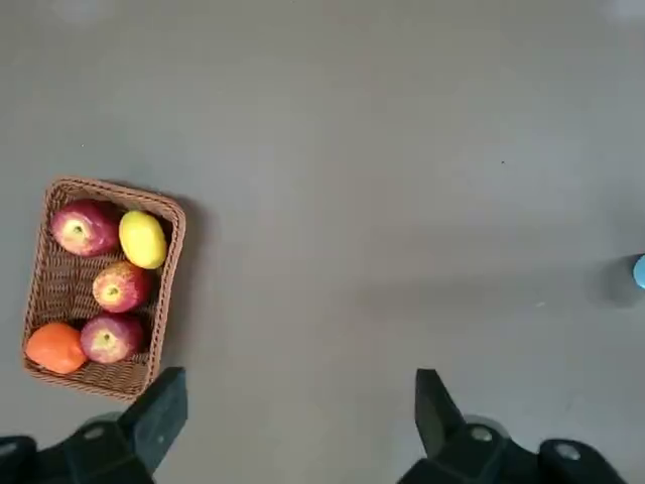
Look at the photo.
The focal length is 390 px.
The camera is separated from the surface at [388, 402] by 0.62 metres.
The estimated depth of the surface at [365, 165] from the camera is 0.58 metres.
The vector from the surface at [506, 259] to the surface at [337, 420] has a length of 0.37 metres.
The surface at [315, 66] lies at roughly 0.57 metres from the camera.
The camera sees the surface at [337, 420] at a depth of 0.62 metres.
